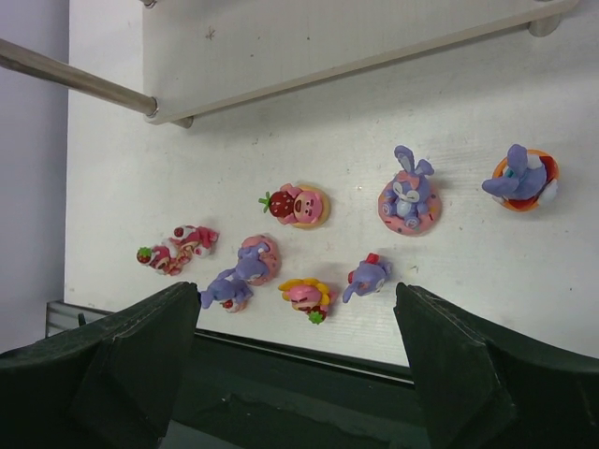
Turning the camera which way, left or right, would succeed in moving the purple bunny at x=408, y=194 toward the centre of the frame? Right
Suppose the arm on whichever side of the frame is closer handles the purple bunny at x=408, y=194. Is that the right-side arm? Yes
